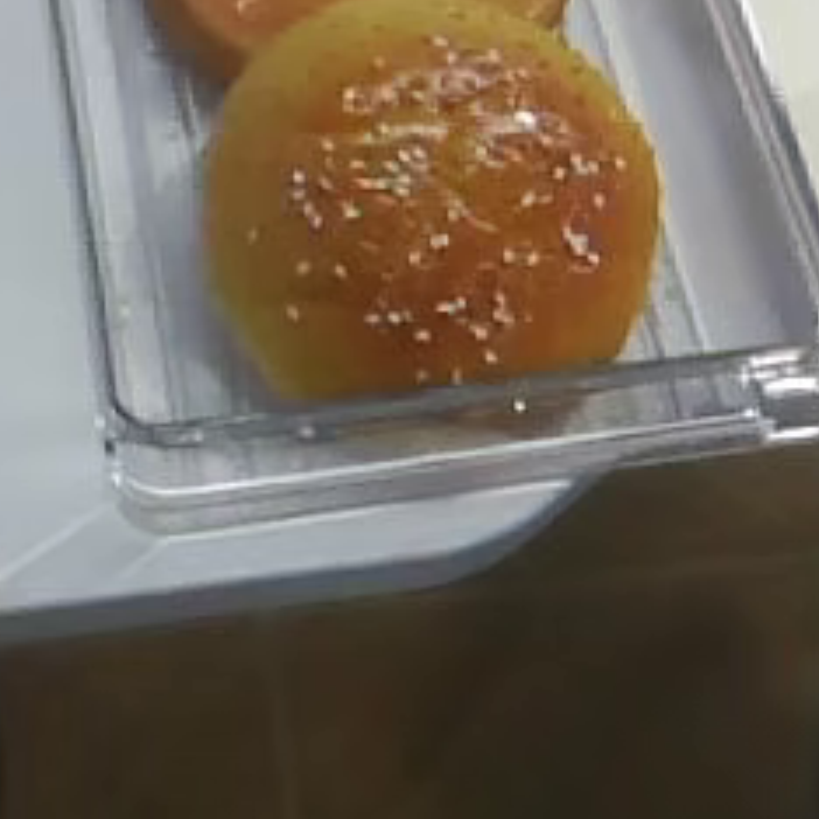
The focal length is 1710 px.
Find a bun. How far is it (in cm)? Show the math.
Location: (428, 176)
Edge pixels: (208, 217), (652, 156)
Apparent size = √((652 − 208)² + (217 − 156)²) = 448 px
Actual size ≈ 8.8 cm
Distance from the camera = focal length × actual size / apparent size = 1710 × 8.8 / 448 = 33.6 cm
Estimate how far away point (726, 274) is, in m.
0.366
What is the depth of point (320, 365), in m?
0.315
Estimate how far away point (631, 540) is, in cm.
119.9
